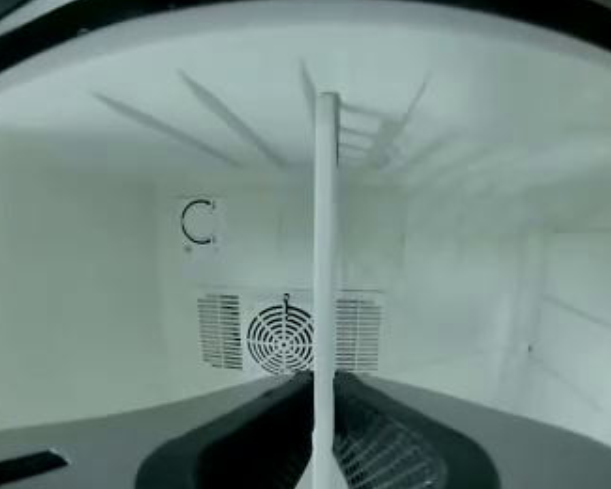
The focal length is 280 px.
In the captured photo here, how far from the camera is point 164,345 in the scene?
0.295 m

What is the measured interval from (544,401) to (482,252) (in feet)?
0.532

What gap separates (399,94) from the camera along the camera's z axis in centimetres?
9.9

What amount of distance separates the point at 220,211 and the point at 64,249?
14.5 centimetres

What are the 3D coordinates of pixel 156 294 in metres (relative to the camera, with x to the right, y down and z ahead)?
(-0.161, 0.055, 0.289)

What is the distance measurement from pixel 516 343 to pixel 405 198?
0.201 meters

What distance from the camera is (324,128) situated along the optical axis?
3.94 inches

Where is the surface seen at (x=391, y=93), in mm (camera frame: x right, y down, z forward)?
(33, -58, 98)

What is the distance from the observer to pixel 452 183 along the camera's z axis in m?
0.205

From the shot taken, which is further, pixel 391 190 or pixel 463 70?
pixel 391 190

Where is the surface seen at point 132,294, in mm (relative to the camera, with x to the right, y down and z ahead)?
(-156, 46, 234)

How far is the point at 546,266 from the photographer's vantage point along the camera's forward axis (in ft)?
0.717

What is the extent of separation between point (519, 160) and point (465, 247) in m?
0.144

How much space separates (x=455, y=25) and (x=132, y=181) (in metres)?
0.259

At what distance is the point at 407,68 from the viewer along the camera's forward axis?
0.083m

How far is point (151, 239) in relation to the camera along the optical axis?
283 millimetres

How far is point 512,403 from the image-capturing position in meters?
0.248

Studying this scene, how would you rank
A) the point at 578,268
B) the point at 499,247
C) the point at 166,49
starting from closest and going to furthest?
1. the point at 166,49
2. the point at 578,268
3. the point at 499,247

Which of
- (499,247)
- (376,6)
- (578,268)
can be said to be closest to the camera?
(376,6)

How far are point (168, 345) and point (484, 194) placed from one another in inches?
14.89

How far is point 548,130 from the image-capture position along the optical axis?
102mm

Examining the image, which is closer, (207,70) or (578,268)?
(207,70)

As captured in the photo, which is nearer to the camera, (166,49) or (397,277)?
(166,49)
